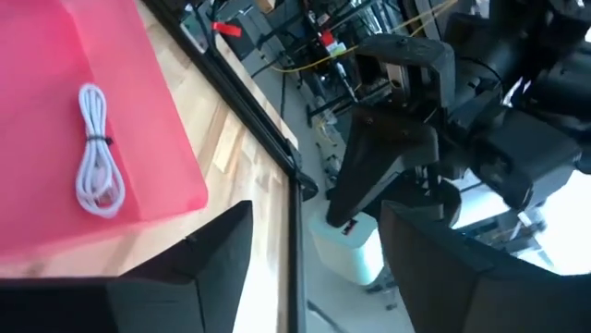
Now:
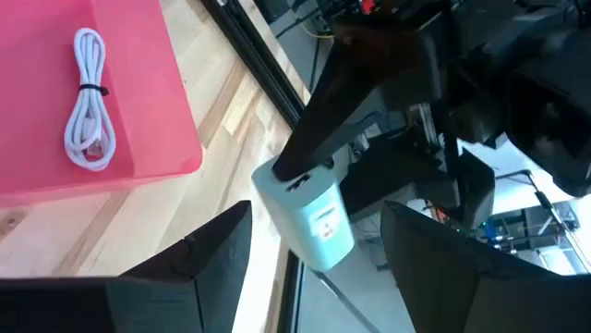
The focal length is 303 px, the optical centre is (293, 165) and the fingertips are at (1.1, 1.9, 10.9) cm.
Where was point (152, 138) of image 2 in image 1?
[157, 181]
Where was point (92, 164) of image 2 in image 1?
[104, 211]
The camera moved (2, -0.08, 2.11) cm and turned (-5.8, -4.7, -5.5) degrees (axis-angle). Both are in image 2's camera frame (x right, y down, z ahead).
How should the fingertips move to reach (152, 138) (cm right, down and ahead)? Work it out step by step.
In image 1: (157, 181)
Lens distortion: small
Corrected for the turn = (157, 181) rotated by (5.8, 4.7, 5.5) degrees = (186, 139)
Shift in x = 186 − 152 = 34 px
Pixels from centre = 186 − 293 = -107 px
Depth = (focal length × move right − pixels from centre × move ahead) / shift = (303 × 2 − (-107) × 2.11) / 34 = (606 − (-225.77)) / 34 = 831.77 / 34 = 24.5 cm
Right of the camera = (x − centre x) × depth / focal length = (152 − 293) × 24.5 / 303 = -11.4 cm
Down from the camera = (y − centre y) × depth / focal length = (138 − 165) × 24.5 / 303 = -2.2 cm
From the fingertips = (right, down, depth) − fingertips = (-11.4, -2.2, 24.5) − (1.1, 1.9, 10.9) = (-12.5, -4.1, 13.6) cm
If I closed now, would that point be between the fingertips? no
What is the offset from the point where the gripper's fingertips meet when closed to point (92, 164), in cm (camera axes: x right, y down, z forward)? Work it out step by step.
In image 1: (104, 211)
Lens distortion: small
Corrected for the turn = (104, 211) rotated by (5.8, 4.7, 5.5) degrees = (136, 162)
Shift in x = 136 − 92 = 44 px
Pixels from centre = 136 − 293 = -157 px
Depth = (focal length × move right − pixels from centre × move ahead) / shift = (303 × 2 − (-157) × 2.11) / 44 = (606 − (-331.27)) / 44 = 937.27 / 44 = 21.3 cm
Right of the camera ≈ -14.3 cm
Down from the camera ≈ -0.1 cm
From the fingertips = (right, down, depth) − fingertips = (-14.3, -0.1, 21.3) − (1.1, 1.9, 10.9) = (-15.4, -2.0, 10.4) cm
If I closed now, would that point be between the fingertips? no
